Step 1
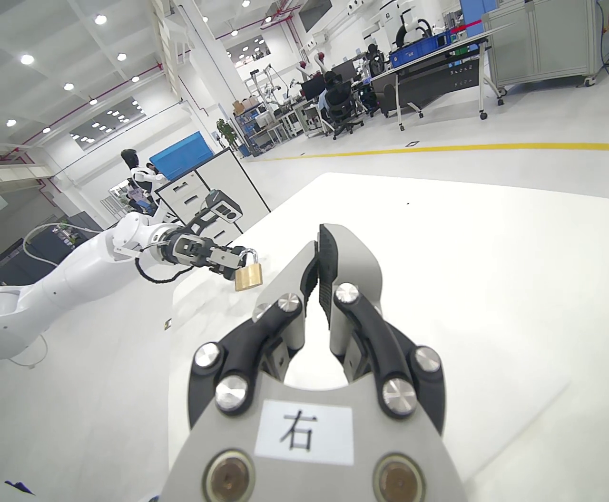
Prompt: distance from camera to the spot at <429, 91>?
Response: Around 8.2 feet.

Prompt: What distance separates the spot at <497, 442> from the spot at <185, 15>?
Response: Approximately 21.1 feet.

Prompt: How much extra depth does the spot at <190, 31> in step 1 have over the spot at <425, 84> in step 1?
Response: The gap is 5.4 feet.

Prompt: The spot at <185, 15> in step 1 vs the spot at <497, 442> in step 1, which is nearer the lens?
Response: The spot at <497, 442> in step 1 is the nearer one.

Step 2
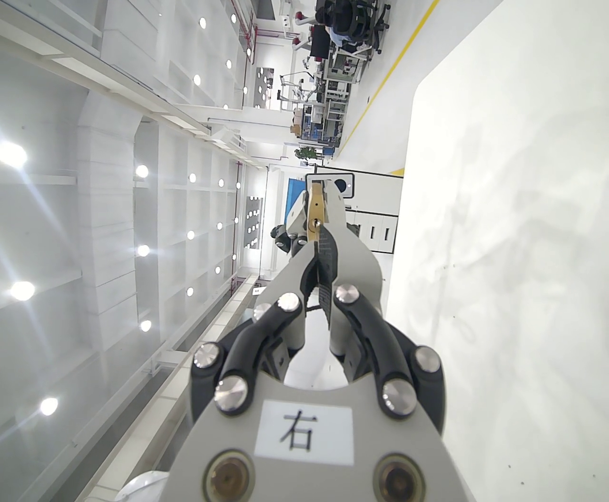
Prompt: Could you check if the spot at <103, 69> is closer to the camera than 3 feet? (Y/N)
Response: N

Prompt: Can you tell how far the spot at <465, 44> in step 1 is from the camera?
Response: Estimated at 6.3 feet.

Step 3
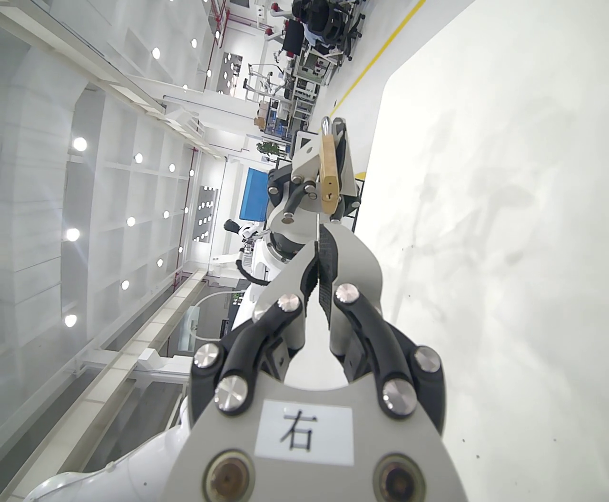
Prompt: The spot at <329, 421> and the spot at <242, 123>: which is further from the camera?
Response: The spot at <242, 123> is the more distant one.

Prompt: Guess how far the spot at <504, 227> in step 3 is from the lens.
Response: 0.7 feet or so.

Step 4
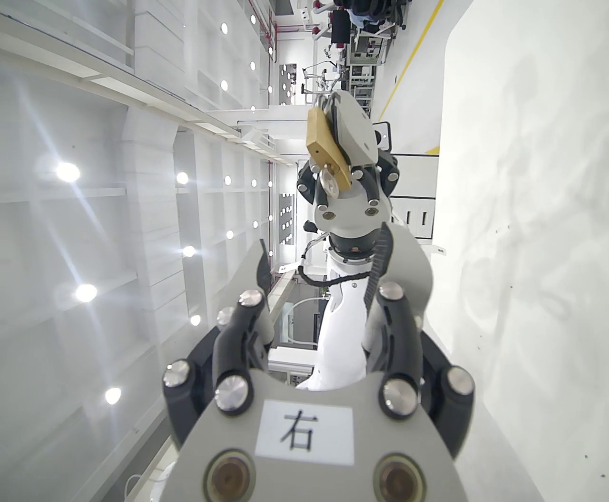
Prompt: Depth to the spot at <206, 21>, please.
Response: Estimated at 13.7 feet.

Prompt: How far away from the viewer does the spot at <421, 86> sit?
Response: 8.5 feet or so.

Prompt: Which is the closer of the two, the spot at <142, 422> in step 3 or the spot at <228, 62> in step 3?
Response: That would be the spot at <142, 422> in step 3.

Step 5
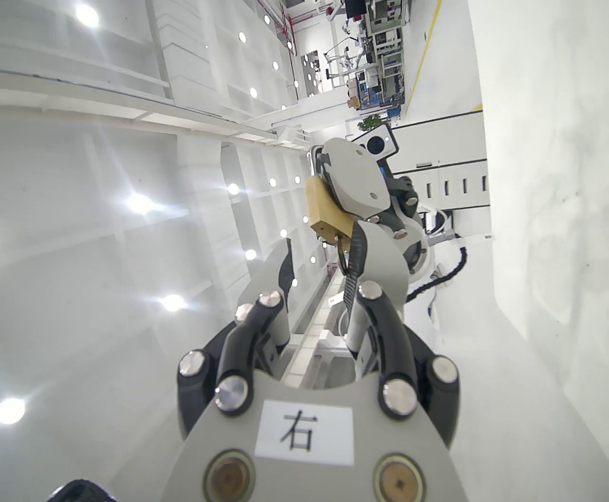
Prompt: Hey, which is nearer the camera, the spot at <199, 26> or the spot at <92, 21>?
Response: The spot at <92, 21> is nearer.

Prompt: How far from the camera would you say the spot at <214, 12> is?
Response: Looks like 16.0 feet.

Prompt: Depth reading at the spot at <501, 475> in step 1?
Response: Roughly 0.4 feet from the viewpoint.

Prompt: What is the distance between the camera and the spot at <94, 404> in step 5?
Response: It's roughly 9.7 feet from the lens.

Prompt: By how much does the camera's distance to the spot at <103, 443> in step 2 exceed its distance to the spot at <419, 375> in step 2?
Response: 9.6 feet.

